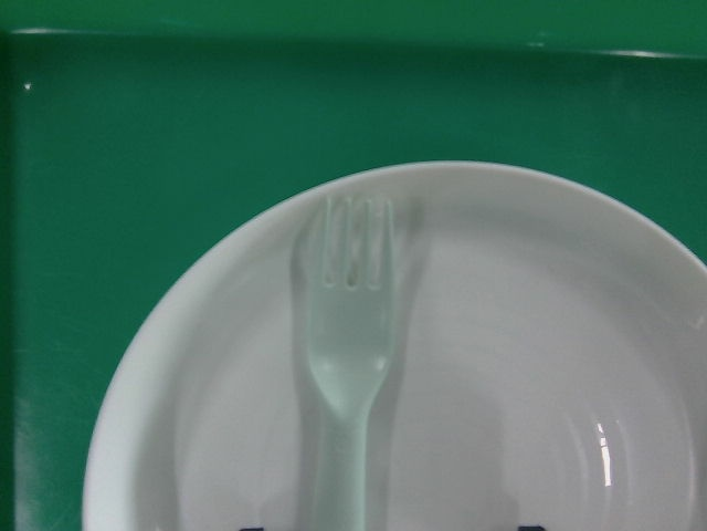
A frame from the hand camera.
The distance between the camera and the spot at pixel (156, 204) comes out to 150 mm.
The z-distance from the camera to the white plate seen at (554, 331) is 151 mm.
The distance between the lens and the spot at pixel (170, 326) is 135 mm.
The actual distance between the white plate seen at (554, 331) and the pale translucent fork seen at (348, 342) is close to 61 mm.
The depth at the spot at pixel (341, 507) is 149 mm.
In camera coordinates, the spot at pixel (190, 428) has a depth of 144 mm.
